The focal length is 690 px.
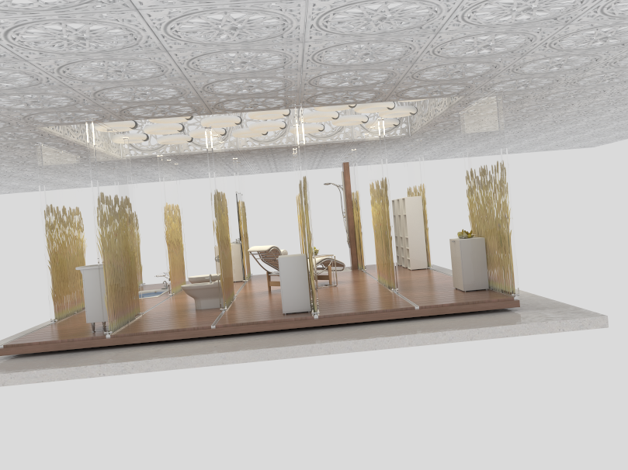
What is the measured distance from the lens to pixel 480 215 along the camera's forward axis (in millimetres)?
9604

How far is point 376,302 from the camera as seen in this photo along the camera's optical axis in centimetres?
925

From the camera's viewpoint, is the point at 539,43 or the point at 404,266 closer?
the point at 539,43

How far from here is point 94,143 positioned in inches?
326

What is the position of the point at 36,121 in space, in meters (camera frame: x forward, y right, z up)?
(9.28, -3.69, 1.52)

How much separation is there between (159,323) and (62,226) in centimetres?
284

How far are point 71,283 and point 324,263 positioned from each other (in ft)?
14.6

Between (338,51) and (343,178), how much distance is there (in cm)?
874

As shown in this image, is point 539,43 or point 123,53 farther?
point 539,43

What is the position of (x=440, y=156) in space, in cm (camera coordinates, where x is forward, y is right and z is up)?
(2081, 385, 240)

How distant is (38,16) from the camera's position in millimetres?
4991

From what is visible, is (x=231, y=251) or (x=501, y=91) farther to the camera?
(x=231, y=251)

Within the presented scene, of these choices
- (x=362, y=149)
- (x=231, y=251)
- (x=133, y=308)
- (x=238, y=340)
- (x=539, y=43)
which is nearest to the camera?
(x=539, y=43)

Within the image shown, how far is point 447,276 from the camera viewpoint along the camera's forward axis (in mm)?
11910

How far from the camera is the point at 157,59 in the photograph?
6.49 m

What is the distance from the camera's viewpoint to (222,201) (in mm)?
10405

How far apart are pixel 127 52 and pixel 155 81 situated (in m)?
1.24

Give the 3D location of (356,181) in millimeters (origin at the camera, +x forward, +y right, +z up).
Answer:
(14770, 920, 1161)

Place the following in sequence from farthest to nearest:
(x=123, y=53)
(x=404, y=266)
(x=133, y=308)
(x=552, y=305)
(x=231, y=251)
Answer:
(x=404, y=266), (x=231, y=251), (x=133, y=308), (x=552, y=305), (x=123, y=53)

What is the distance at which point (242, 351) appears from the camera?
7.43 metres

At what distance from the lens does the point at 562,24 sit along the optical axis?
6312mm

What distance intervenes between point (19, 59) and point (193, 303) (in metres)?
5.68

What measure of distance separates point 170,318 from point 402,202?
6216 mm
